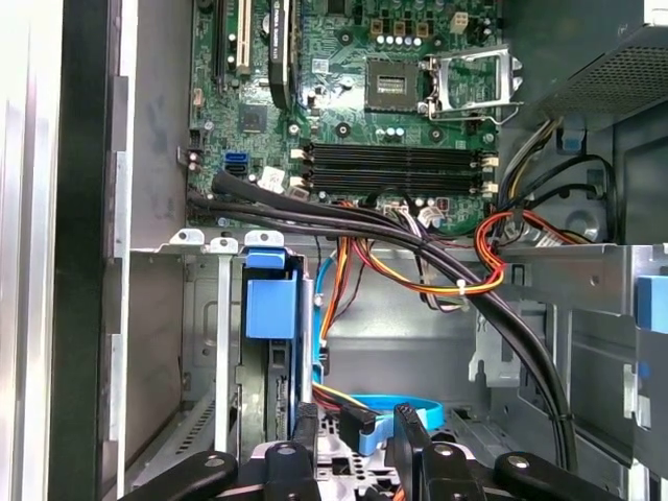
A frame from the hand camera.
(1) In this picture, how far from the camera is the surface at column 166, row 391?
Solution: Around 11.2 inches.
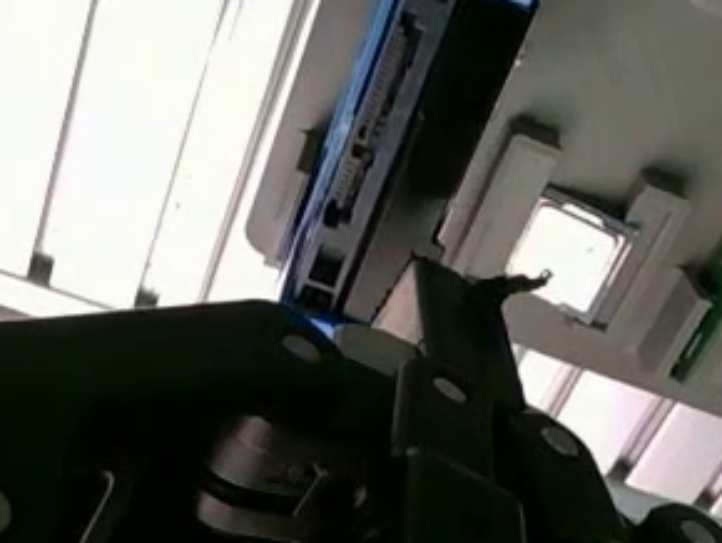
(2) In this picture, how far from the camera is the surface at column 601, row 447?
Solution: Around 15.2 inches.
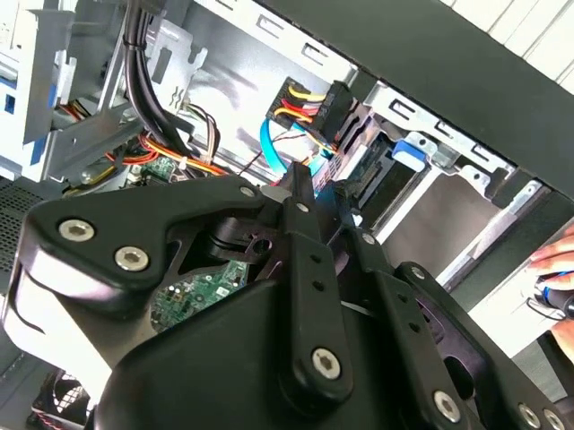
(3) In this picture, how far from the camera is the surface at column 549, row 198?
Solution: Around 6.8 inches.
